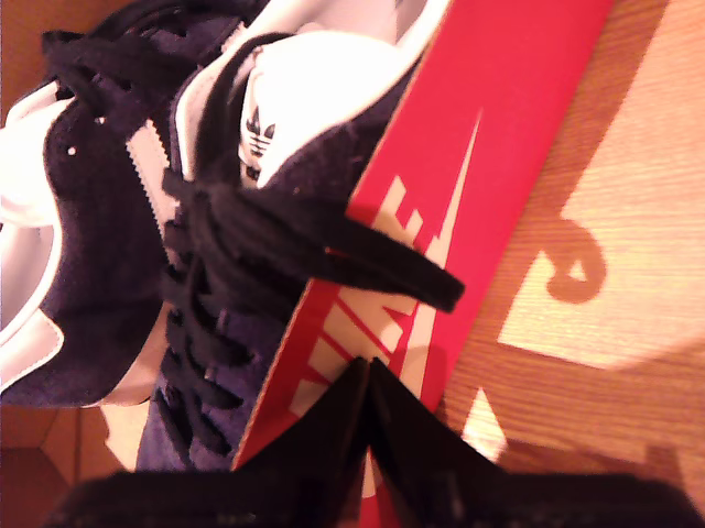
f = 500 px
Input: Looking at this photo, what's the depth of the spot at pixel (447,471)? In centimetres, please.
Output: about 7.8 cm
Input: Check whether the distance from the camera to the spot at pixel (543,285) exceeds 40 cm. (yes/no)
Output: no
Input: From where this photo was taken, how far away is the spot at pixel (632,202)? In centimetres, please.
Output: about 16.3 cm
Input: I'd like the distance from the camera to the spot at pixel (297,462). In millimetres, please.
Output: about 81 mm
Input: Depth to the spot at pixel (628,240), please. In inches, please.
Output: about 6.4 in
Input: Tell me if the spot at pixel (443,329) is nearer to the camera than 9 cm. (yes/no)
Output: no
